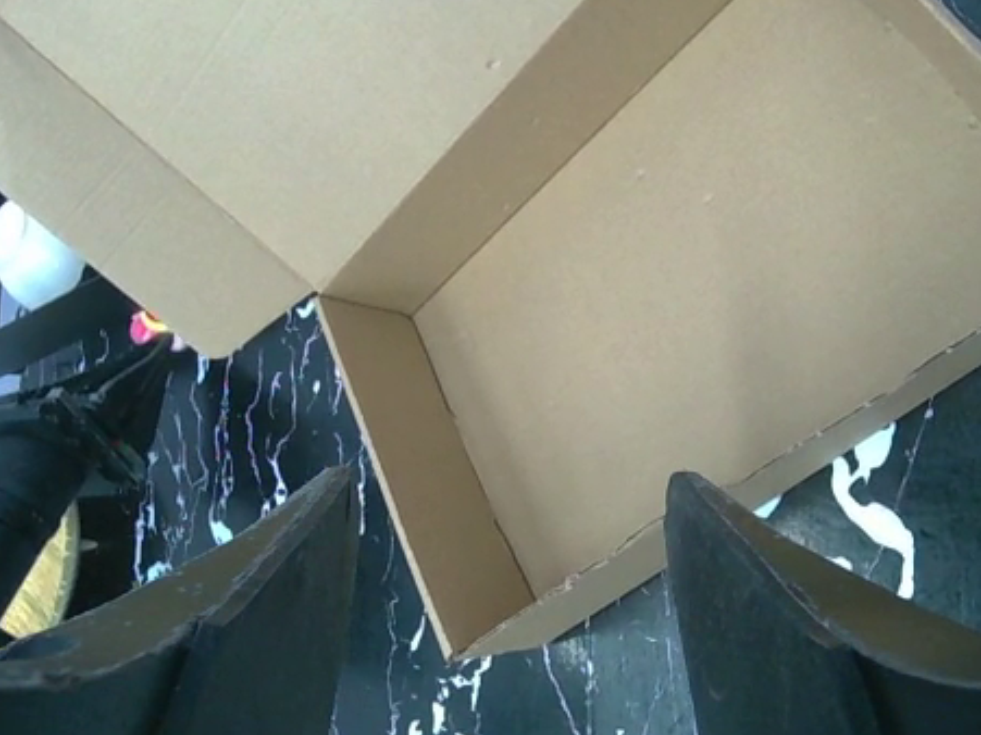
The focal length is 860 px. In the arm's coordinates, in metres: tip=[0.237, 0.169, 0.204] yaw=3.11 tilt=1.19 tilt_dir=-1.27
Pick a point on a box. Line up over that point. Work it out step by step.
Box: at (644, 181)
Spot straight below the gripper: (869, 518)
Offset right in the picture ≈ -0.078 m
Offset up in the picture ≈ 0.144 m
Picture right, in the arm's axes = (cos(yaw), sin(yaw)) = (cos(3.11), sin(3.11)) = (-1.000, 0.032)
Picture up, in the arm's axes = (-sin(yaw), cos(yaw)) = (-0.032, -1.000)
Move = offset right × picture right + offset up × picture up = -0.078 × (-1.000, 0.032) + 0.144 × (-0.032, -1.000) = (0.073, -0.146) m
Goal = tip + move = (0.237, 0.169) + (0.073, -0.146) = (0.310, 0.023) m
Length of the move = √(0.073² + (-0.146)²) = 0.163 m
Lined up already (within 0.02 m)? 0.163 ≥ 0.02, so no
